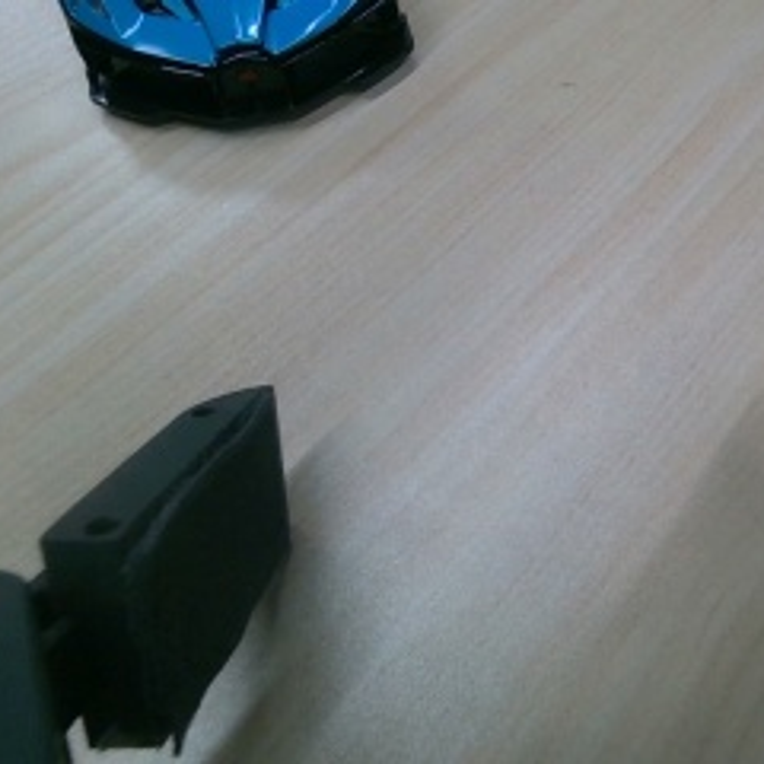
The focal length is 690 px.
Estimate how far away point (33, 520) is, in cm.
10.5
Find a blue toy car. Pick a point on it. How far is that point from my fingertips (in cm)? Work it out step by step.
Where the fingertips would meet: at (546, 428), depth ~ 11.4 cm
Blue toy car: at (218, 62), depth ~ 13.2 cm
Ahead = object depth - fingertip depth = 13.2 - 11.4 = 1.8 cm
Right of the fingertips ~ -6.1 cm
Down from the fingertips ~ -6.9 cm
Straight-line distance = sqrt(ahead**2 + right**2 + down**2) = sqrt(1.8**2 + (-6.1)**2 + (-6.9)**2) = 9.4 cm
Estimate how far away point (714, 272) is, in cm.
12.8
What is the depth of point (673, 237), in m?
0.13
